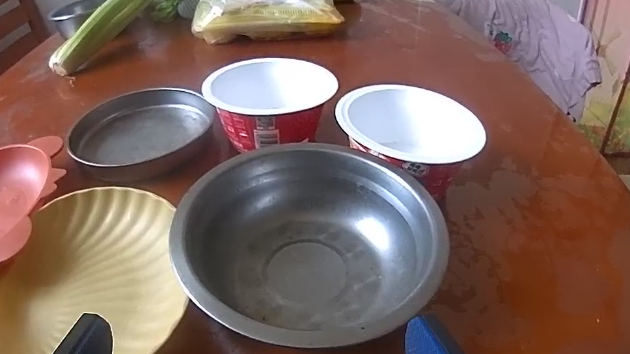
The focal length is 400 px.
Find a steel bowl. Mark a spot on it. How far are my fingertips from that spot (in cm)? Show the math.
Where the fingertips would meet: at (265, 318), depth ≈ 12.9 cm
Steel bowl: at (300, 245), depth ≈ 24.9 cm
Ahead = object depth - fingertip depth = 24.9 - 12.9 = 12.0 cm
Right of the fingertips ≈ 2.2 cm
Down from the fingertips ≈ -1.3 cm
Total distance = √(ahead² + right² + down²) = √(12.0² + 2.2² + (-1.3)²) = 12.3 cm
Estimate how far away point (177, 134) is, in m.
0.358
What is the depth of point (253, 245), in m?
0.249
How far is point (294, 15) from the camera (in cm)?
51.3
